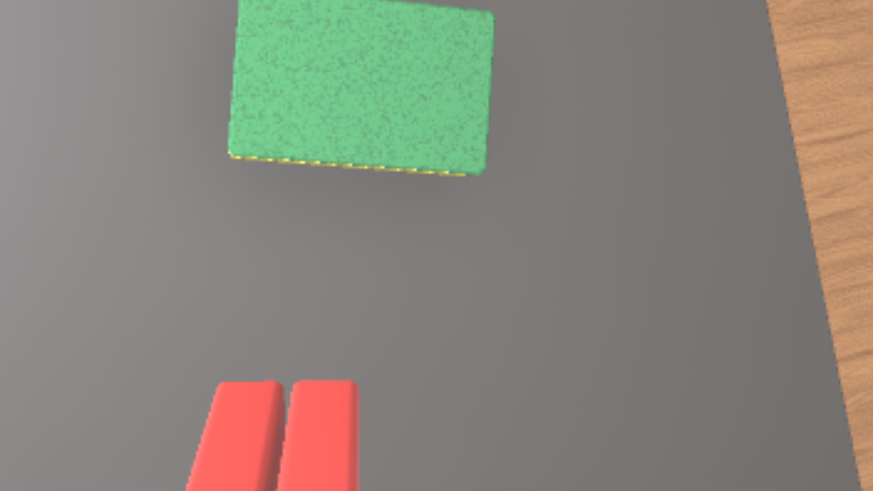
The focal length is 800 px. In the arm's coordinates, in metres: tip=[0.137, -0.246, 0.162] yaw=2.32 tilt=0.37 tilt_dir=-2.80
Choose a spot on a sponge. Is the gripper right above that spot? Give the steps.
Sponge: at (360, 83)
Spot straight below the gripper: (258, 265)
Error right in the image ≈ 0.036 m
Error up in the image ≈ 0.068 m
Image right, in the arm's axes = (cos(yaw), sin(yaw)) = (cos(2.32), sin(2.32)) = (-0.681, 0.732)
Image up, in the arm's axes = (-sin(yaw), cos(yaw)) = (-0.732, -0.681)
Move = error right × image right + error up × image up = 0.036 × (-0.681, 0.732) + 0.068 × (-0.732, -0.681) = (-0.074, -0.020) m
Goal = tip + move = (0.137, -0.246) + (-0.074, -0.020) = (0.063, -0.266) m
Length of the move = √((-0.074)² + (-0.020)²) = 0.077 m
Lined up (within 0.02 m)? 0.077 ≥ 0.02, so no
